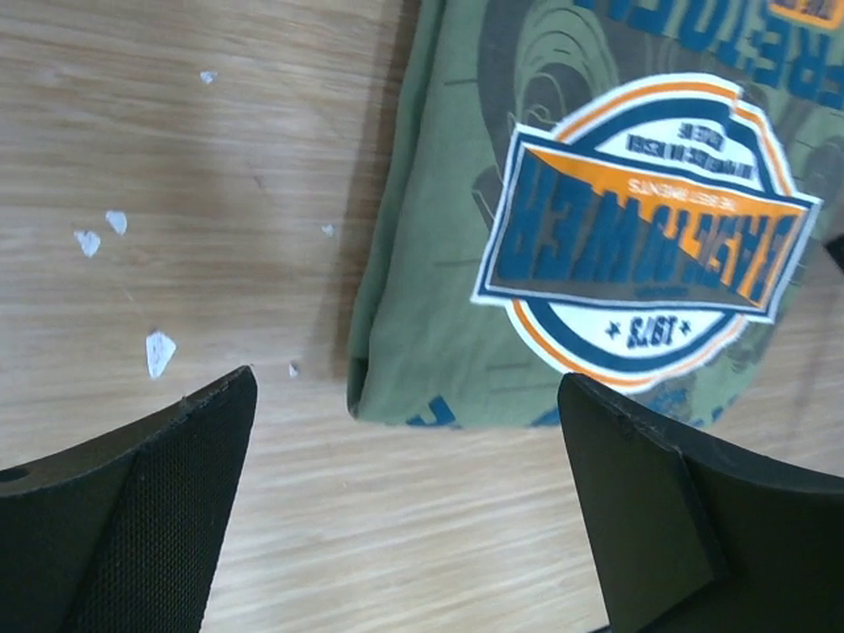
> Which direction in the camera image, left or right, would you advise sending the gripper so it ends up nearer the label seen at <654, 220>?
right
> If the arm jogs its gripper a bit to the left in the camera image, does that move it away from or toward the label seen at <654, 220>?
away from
